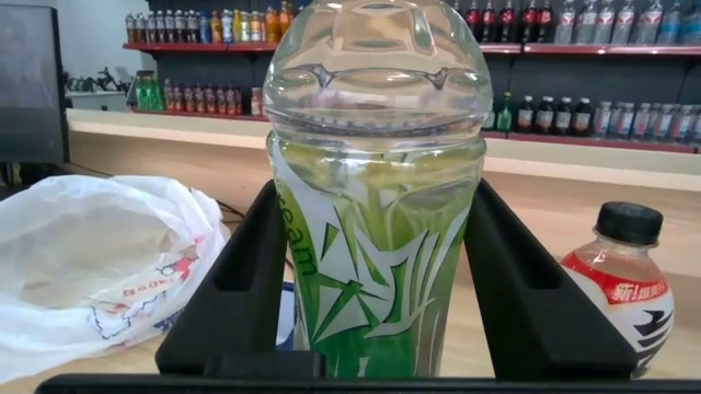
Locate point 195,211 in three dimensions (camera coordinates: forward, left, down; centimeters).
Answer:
(55.9, 24.2, 2.2)

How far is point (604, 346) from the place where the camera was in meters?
0.07

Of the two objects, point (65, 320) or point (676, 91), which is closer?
point (65, 320)

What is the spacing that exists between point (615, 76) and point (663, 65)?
0.607 ft

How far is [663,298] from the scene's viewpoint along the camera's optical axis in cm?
19.9

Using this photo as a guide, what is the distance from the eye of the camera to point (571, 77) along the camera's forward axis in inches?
70.76

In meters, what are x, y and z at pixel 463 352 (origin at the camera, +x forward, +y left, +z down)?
(0.392, -0.126, 0.171)

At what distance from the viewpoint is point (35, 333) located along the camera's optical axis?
14.55 inches

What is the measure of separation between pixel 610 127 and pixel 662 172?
1521 millimetres

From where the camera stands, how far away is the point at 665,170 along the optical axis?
16.84 inches

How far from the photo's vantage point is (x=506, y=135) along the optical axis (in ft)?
5.94

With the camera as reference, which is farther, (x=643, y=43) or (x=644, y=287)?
(x=643, y=43)

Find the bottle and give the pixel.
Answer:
(377, 219)

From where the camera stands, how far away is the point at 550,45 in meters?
1.71

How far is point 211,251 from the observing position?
0.49 meters

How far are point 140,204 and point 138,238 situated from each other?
7.3cm

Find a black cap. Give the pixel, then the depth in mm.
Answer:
[630, 223], 206 mm

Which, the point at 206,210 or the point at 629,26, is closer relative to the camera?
the point at 206,210

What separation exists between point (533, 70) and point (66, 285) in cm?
206.4
